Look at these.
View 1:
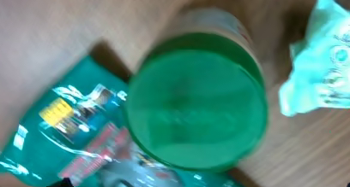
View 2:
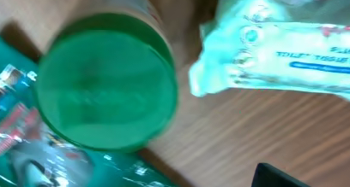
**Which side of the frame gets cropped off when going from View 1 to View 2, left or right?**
left

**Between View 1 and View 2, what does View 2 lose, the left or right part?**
left

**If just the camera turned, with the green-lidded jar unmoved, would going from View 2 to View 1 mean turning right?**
no

